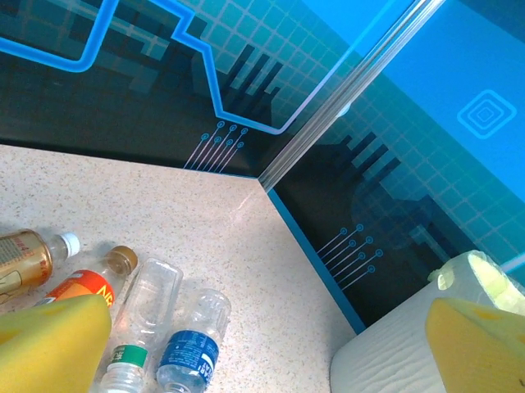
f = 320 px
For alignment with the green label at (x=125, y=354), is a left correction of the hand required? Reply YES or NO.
YES
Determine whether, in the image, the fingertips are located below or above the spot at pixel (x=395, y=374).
above
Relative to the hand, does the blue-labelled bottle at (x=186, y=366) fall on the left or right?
left
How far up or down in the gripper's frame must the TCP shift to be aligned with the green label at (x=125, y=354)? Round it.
down by 9 in
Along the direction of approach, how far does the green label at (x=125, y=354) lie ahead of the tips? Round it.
about 6 in
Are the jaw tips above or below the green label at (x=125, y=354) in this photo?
above
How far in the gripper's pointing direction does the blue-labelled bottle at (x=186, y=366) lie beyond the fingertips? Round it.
about 6 in
